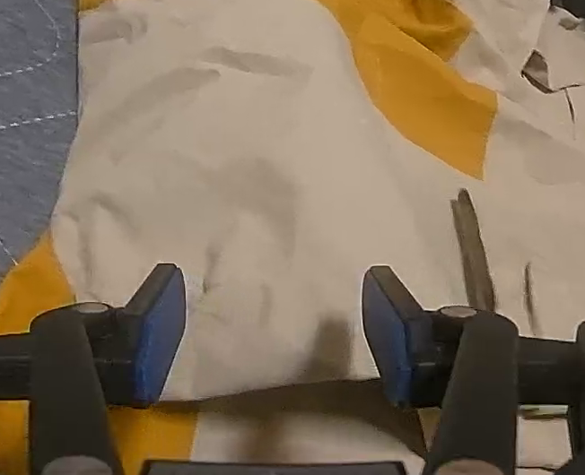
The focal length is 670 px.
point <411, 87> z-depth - 347 mm
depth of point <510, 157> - 365 mm
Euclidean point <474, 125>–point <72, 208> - 218 mm
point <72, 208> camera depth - 278 mm
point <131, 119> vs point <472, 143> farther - point <472, 143>
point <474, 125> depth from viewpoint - 358 mm
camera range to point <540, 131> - 371 mm
